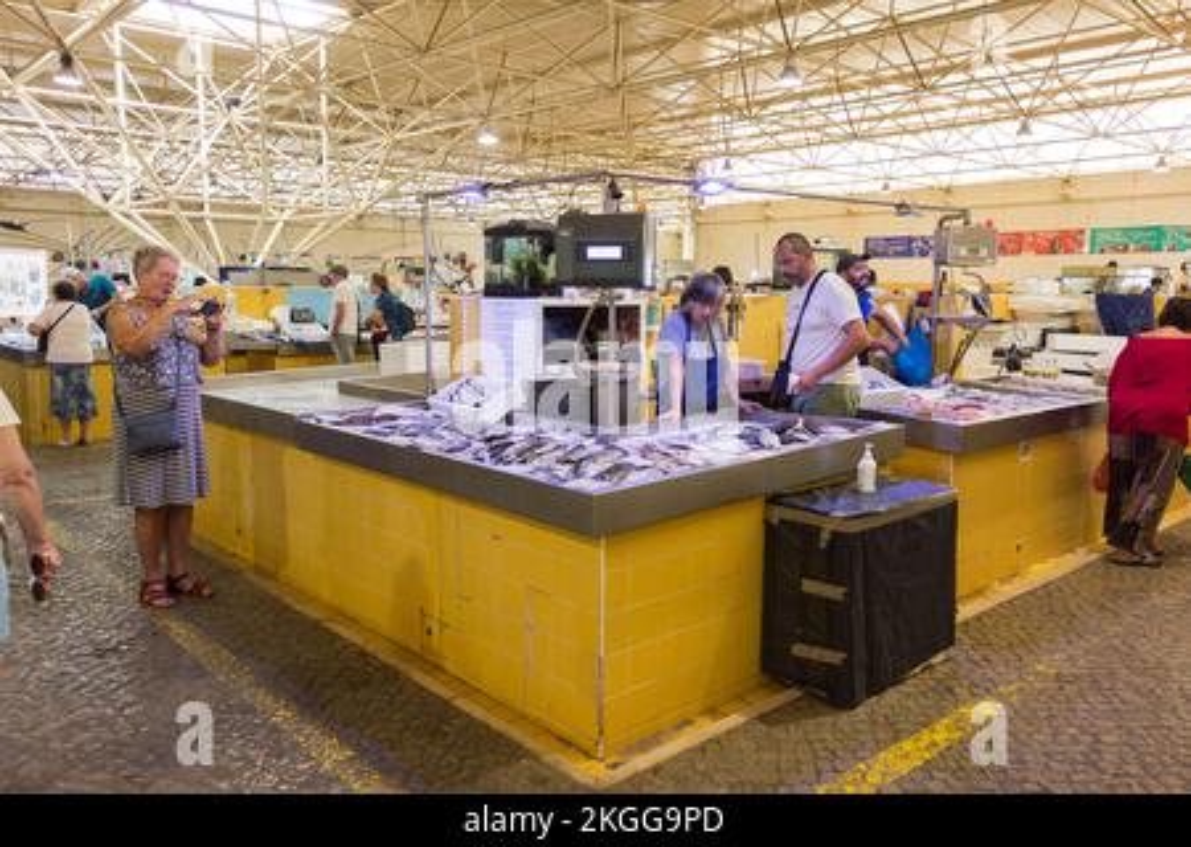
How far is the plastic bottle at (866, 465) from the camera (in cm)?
312.5
